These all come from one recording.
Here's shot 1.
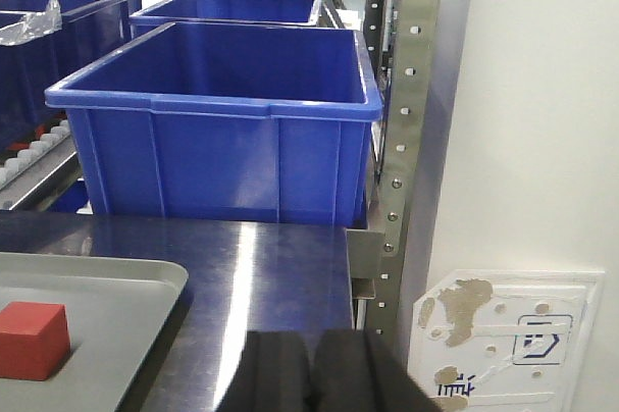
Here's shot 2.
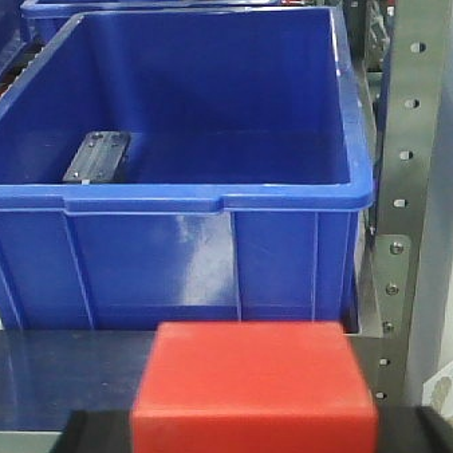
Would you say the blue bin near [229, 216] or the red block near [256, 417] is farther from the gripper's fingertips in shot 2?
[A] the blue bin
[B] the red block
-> A
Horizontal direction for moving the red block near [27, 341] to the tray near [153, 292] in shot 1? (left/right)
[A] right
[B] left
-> A
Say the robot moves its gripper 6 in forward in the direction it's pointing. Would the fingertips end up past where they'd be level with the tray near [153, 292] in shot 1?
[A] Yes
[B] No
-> B
